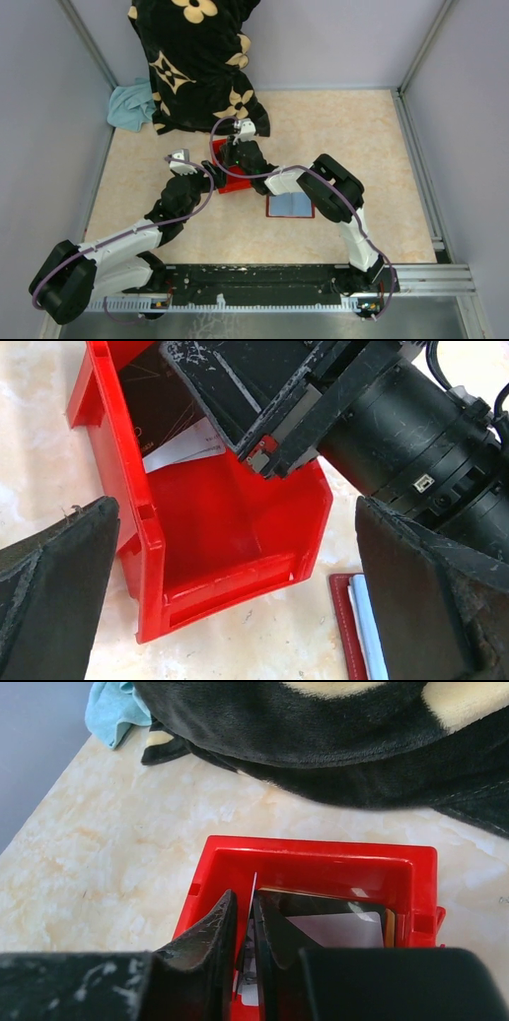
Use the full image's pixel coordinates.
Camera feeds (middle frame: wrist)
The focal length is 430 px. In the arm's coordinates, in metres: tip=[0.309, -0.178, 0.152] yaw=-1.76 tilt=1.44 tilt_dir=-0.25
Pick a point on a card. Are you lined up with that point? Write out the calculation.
Card: pixel (368, 642)
Where the gripper would land if lowered vertically: (163, 566)
Offset right in the picture ≈ 0.173 m
Offset up in the picture ≈ -0.018 m
Picture right, in the arm's axes = (cos(yaw), sin(yaw)) = (cos(-1.76), sin(-1.76)) = (-0.188, -0.982)
Picture up, in the arm's axes = (-sin(yaw), cos(yaw)) = (0.982, -0.188)
Move = offset right × picture right + offset up × picture up = 0.173 × (-0.188, -0.982) + (-0.018) × (0.982, -0.188) = (-0.050, -0.167) m
New position = tip + move = (0.309, -0.178) + (-0.050, -0.167) = (0.259, -0.345) m
Distance to move = √((-0.050)² + (-0.167)²) = 0.174 m
Lined up (within 0.02 m)? 0.174 ≥ 0.02, so no
